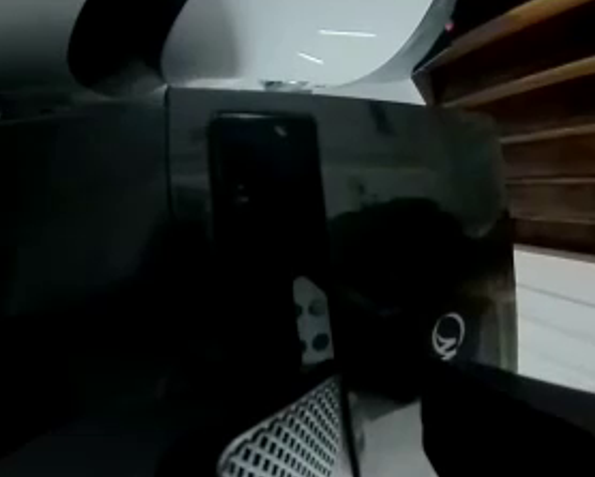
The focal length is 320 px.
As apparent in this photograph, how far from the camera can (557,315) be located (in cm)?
176.5

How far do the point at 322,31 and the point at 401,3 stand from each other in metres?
0.104

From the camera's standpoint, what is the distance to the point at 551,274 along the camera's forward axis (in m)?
1.525

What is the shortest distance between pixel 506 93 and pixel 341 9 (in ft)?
4.584

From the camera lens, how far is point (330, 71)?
0.434 m

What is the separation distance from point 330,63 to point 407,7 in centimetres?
12.6

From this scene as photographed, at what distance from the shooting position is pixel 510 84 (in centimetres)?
113.2

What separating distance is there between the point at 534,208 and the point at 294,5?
190.6 centimetres

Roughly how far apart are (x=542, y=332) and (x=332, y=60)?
2494 millimetres

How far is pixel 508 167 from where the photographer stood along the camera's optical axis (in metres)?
1.570

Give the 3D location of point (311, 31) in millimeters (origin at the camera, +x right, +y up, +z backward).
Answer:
(5, 237, -333)

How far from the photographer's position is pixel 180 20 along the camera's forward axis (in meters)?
0.286

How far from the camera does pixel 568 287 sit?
55.78 inches

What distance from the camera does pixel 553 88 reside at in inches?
41.26

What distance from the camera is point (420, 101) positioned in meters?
1.678

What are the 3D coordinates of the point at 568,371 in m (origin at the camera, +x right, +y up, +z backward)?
(1.847, -1.024, -1.708)

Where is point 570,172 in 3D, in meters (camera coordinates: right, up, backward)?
(1.302, 0.311, -1.176)
